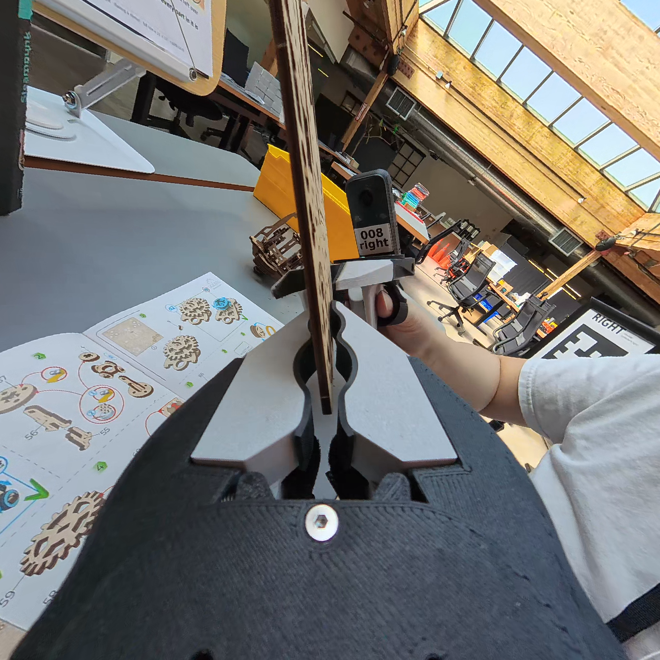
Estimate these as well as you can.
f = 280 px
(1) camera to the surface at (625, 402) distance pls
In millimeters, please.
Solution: roughly 285 mm
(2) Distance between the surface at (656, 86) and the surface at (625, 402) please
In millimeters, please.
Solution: roughly 4663 mm
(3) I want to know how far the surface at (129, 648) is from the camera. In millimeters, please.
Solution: roughly 38 mm
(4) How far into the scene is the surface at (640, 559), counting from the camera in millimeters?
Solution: roughly 213 mm
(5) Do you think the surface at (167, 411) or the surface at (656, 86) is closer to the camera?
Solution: the surface at (167, 411)
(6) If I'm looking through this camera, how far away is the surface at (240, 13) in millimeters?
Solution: roughly 4162 mm
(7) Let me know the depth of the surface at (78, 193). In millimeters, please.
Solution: roughly 282 mm
